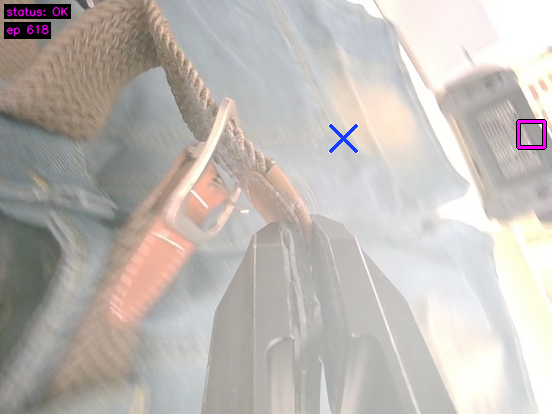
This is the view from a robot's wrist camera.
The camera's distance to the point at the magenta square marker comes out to 17.7 inches.
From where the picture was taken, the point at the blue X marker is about 12.0 inches away.
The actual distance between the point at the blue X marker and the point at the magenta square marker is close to 12.7 inches.
